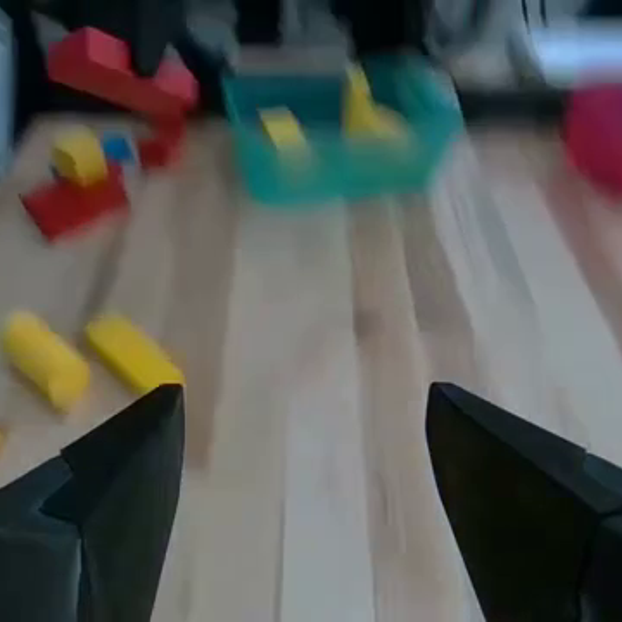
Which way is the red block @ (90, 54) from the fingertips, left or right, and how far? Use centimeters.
7.7 centimeters left
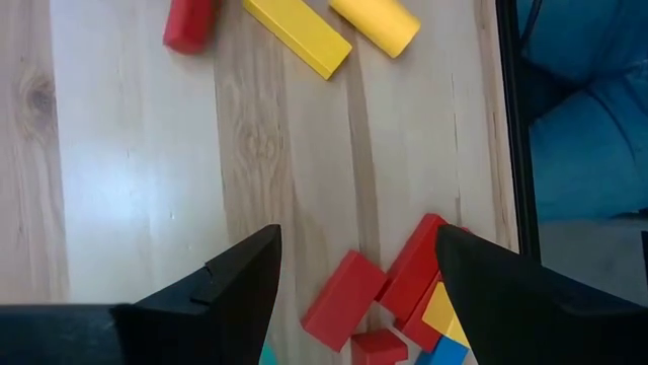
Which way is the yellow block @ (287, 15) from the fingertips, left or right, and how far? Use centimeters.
3.6 centimeters left
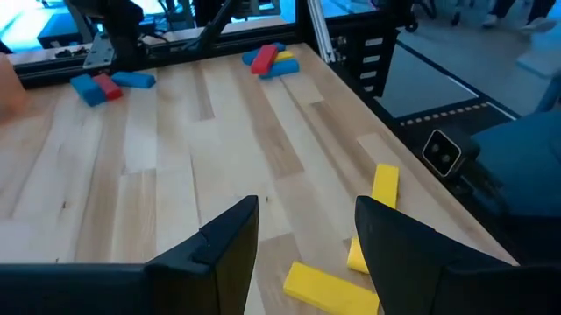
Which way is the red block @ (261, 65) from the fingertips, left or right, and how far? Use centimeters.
5.0 centimeters left
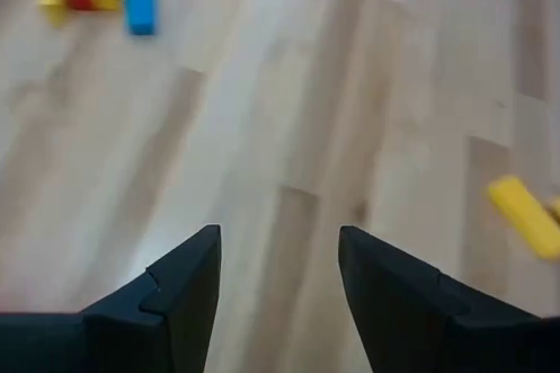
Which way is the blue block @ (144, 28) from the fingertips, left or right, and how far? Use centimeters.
10.7 centimeters left
